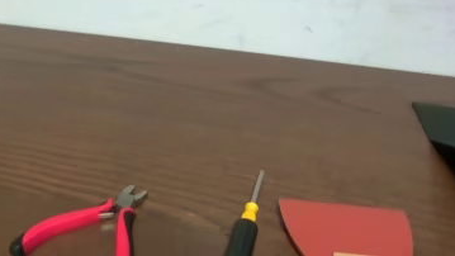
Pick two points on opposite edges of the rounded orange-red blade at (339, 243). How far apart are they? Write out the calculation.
True span ~ 8.3 cm
Opposite edges: (292, 239), (412, 251)
Span in the image = sqrt((412 - 292)**2 + (251 - 239)**2) = 121 px
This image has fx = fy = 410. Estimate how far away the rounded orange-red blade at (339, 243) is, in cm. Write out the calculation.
Depth = focal length * true span / span in the image = 410 * 8.3 / 121 = 28.1 cm
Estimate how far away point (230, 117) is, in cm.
45.3
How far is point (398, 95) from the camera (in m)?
0.50
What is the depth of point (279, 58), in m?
0.58
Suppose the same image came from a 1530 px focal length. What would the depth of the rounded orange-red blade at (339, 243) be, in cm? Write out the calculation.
Depth = focal length * true span / span in the image = 1530 * 8.3 / 121 = 105.0 cm
